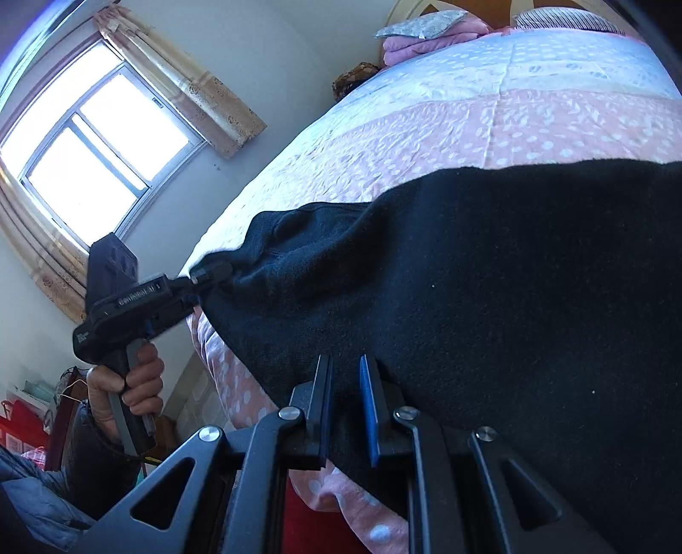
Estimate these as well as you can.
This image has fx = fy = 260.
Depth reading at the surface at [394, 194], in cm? Approx. 13.5 centimeters
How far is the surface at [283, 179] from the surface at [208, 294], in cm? Approx. 32.5 centimeters
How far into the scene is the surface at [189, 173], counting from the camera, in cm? Approx. 122.3 centimeters
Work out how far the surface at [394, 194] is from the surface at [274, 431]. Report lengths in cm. Approx. 12.6 centimeters
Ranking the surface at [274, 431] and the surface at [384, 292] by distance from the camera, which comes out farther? The surface at [384, 292]
